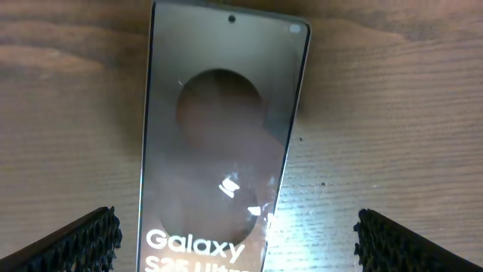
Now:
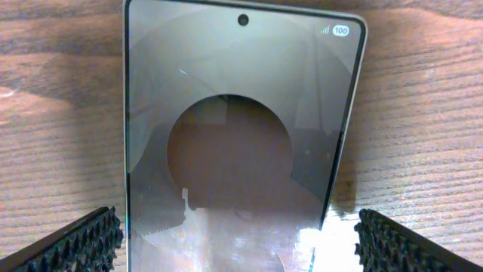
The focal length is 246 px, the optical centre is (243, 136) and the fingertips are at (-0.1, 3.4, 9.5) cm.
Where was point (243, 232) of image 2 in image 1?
[228, 169]
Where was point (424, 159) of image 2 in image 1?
[352, 125]
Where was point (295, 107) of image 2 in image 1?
[265, 78]
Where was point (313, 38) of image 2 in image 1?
[277, 33]
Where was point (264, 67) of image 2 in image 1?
[245, 50]
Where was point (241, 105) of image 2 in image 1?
[229, 76]
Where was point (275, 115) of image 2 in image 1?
[250, 83]
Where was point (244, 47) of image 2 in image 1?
[231, 36]
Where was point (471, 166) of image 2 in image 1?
[383, 131]
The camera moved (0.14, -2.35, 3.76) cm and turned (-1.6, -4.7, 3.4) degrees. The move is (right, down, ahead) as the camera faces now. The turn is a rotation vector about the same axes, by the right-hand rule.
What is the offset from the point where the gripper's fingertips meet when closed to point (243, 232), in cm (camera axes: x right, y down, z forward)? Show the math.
In image 1: (228, 169)
Lens distortion: small
With the camera's turn undone = (228, 169) rotated by (1.6, 4.7, -3.4) degrees = (250, 162)
Parallax in y = 162 - 232 = -70 px
Pixels from centre = 162 - 136 = 26 px
Depth = (focal length * move down - pixels from centre * move ahead) / parallax = (246 * (-2.35) - 26 * 3.76) / (-70) = (-578.1 - 97.76) / (-70) = -675.86 / (-70) = 9.7 cm
Right of the camera = (x - centre x) * depth / focal length = (243 - 243) * 9.7 / 246 = 0.0 cm
Down from the camera = (y - centre y) * depth / focal length = (232 - 136) * 9.7 / 246 = 3.8 cm
Offset = (right, down, depth) - fingertips = (0.0, 3.8, 9.7) - (-0.1, 3.4, 9.5) = (0.1, 0.4, 0.2) cm
Would the fingertips close on that exact spot? yes
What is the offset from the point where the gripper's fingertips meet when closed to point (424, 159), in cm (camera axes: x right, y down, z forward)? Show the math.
In image 1: (352, 125)
Lens distortion: small
With the camera's turn undone = (352, 125) rotated by (1.6, 4.7, -3.4) degrees = (376, 110)
Parallax in y = 110 - 159 = -49 px
Pixels from centre = 110 - 136 = -26 px
Depth = (focal length * move down - pixels from centre * move ahead) / parallax = (246 * (-2.35) - (-26) * 3.76) / (-49) = (-578.1 - (-97.76)) / (-49) = -480.34 / (-49) = 9.8 cm
Right of the camera = (x - centre x) * depth / focal length = (424 - 243) * 9.8 / 246 = 7.2 cm
Down from the camera = (y - centre y) * depth / focal length = (159 - 136) * 9.8 / 246 = 0.9 cm
Offset = (right, down, depth) - fingertips = (7.2, 0.9, 9.8) - (-0.1, 3.4, 9.5) = (7.3, -2.5, 0.3) cm
Would the fingertips close on that exact spot? no
